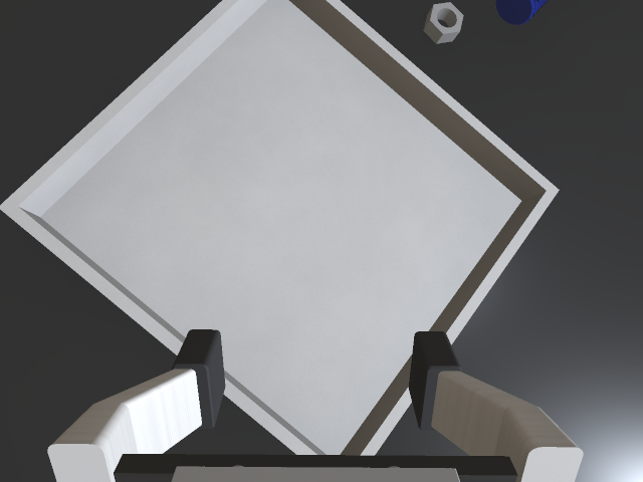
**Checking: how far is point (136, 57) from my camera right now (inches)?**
Roughly 7.8 inches.

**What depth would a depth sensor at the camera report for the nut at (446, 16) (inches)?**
Roughly 8.9 inches.

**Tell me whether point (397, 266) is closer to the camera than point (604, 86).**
Yes.

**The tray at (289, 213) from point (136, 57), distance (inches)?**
Roughly 3.8 inches.

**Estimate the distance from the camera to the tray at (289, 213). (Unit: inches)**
Roughly 7.7 inches.

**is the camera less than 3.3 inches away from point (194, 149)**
No.

